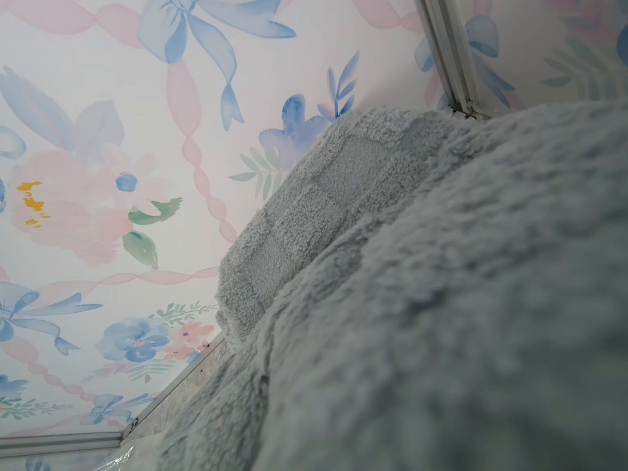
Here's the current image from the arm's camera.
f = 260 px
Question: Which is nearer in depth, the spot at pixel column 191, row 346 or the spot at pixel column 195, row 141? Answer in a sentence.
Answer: Of the spot at pixel column 191, row 346 and the spot at pixel column 195, row 141, the shallower in depth is the spot at pixel column 195, row 141.

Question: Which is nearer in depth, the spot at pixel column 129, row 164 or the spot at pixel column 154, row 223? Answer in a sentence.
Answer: Of the spot at pixel column 129, row 164 and the spot at pixel column 154, row 223, the shallower in depth is the spot at pixel column 129, row 164.

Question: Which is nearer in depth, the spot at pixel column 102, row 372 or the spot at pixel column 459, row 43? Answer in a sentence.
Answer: Of the spot at pixel column 102, row 372 and the spot at pixel column 459, row 43, the shallower in depth is the spot at pixel column 459, row 43.

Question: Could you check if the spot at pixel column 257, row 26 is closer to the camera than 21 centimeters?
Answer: no

